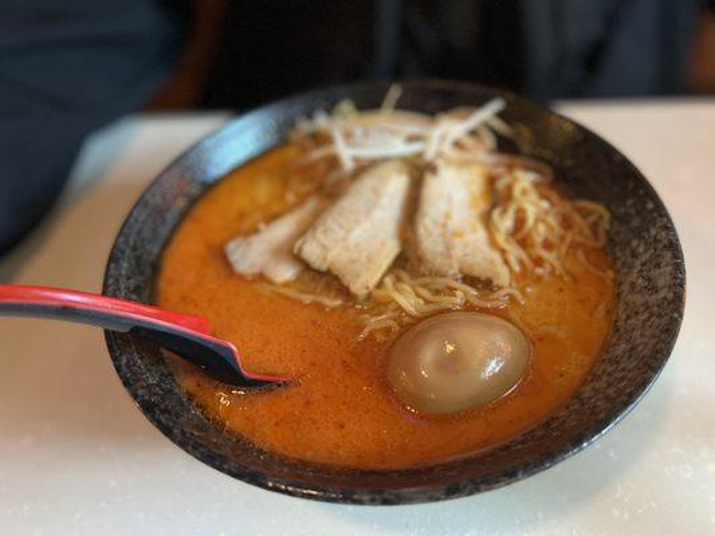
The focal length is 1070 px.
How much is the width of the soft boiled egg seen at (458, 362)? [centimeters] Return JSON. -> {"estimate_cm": 4}
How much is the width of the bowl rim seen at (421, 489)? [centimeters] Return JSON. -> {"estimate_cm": 19}
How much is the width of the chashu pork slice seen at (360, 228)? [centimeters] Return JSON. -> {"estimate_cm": 4}
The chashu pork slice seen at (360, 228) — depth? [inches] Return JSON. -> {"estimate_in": 19}
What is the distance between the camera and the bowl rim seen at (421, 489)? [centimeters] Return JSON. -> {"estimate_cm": 36}
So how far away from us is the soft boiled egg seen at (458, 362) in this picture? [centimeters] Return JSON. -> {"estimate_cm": 41}
